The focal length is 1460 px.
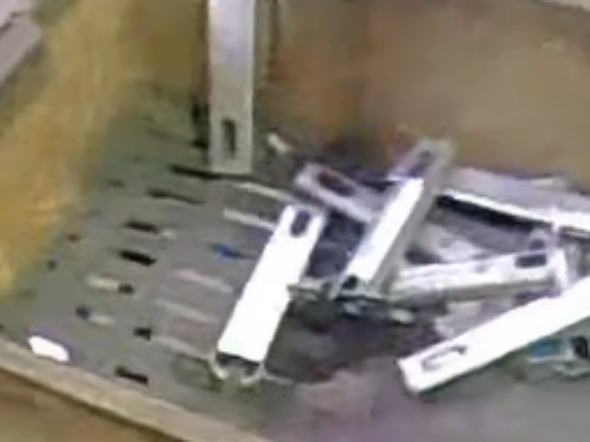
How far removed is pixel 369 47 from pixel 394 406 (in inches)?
9.97

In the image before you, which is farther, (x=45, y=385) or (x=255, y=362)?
(x=255, y=362)

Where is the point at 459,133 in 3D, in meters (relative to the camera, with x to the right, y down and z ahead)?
(0.110, -0.058, 0.975)

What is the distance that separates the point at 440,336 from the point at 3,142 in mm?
293

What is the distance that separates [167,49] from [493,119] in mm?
234

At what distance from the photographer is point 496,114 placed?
96.5 centimetres

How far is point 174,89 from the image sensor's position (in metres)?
1.052

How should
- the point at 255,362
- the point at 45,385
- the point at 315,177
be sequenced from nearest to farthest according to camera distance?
the point at 45,385 → the point at 255,362 → the point at 315,177

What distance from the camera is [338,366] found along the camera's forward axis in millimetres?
880

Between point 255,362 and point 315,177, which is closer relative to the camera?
point 255,362

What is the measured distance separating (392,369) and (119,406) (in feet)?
0.761

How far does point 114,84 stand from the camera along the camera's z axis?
103.1cm

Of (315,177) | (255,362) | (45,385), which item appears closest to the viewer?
(45,385)

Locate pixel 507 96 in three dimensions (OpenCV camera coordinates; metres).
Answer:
(0.140, -0.082, 0.961)

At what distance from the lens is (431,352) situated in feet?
2.892

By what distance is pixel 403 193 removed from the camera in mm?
971

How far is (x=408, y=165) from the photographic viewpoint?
3.224ft

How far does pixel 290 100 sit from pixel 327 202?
0.249ft

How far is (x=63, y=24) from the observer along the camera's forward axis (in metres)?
0.979

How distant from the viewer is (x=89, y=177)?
41.02 inches

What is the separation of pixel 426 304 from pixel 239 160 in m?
0.199

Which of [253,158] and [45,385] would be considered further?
[253,158]

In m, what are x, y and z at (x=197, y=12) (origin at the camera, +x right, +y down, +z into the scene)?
(-0.067, -0.143, 1.009)
